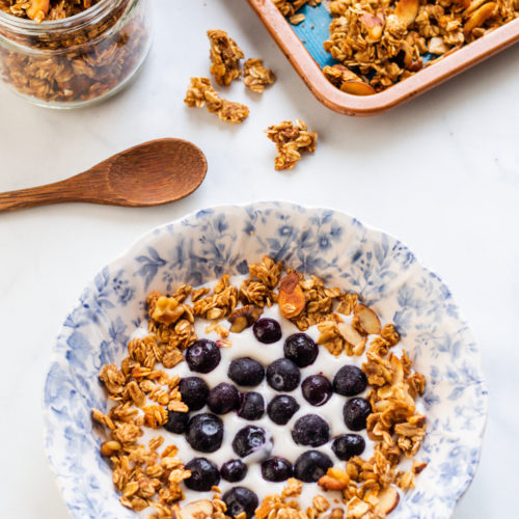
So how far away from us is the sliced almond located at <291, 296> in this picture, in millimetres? Roughly 456 mm
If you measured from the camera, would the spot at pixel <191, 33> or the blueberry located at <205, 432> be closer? The blueberry located at <205, 432>
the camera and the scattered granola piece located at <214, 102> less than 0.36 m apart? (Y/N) N
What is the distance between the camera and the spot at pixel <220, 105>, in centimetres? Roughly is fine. Roughly 49 cm
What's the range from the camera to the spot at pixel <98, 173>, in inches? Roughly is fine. Roughly 19 in
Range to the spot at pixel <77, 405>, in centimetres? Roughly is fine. Roughly 44 cm
